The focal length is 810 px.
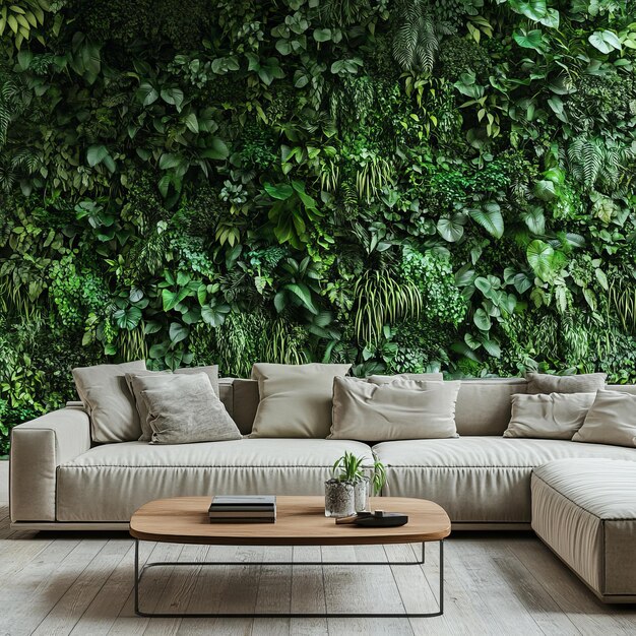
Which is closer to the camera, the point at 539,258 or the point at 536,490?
the point at 536,490

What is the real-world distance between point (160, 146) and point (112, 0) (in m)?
0.99

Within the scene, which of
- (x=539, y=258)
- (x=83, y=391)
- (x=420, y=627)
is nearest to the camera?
(x=420, y=627)

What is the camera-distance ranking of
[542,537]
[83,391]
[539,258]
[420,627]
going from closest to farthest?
[420,627] → [542,537] → [83,391] → [539,258]

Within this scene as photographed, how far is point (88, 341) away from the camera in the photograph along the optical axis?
517 cm

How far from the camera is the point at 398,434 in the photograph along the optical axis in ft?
13.5

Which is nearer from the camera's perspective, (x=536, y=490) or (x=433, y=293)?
(x=536, y=490)

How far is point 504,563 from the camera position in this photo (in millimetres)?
3236

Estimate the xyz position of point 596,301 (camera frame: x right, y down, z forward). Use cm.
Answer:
(179, -11, 519)

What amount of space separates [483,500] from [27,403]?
123 inches

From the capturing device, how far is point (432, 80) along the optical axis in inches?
205

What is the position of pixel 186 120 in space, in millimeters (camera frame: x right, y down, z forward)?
(-835, -1254, 5121)

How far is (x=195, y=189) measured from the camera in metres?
5.21

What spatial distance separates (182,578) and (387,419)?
148cm

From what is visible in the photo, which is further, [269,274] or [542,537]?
[269,274]

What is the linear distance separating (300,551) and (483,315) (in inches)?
89.5

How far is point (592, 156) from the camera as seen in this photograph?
5.10m

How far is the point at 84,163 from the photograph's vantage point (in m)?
5.22

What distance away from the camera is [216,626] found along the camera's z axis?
2.54m

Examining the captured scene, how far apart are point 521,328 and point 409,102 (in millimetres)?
1622

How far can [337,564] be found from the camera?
319 cm

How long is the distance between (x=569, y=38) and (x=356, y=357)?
2469 mm

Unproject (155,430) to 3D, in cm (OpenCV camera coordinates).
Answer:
(-79, 55, 396)
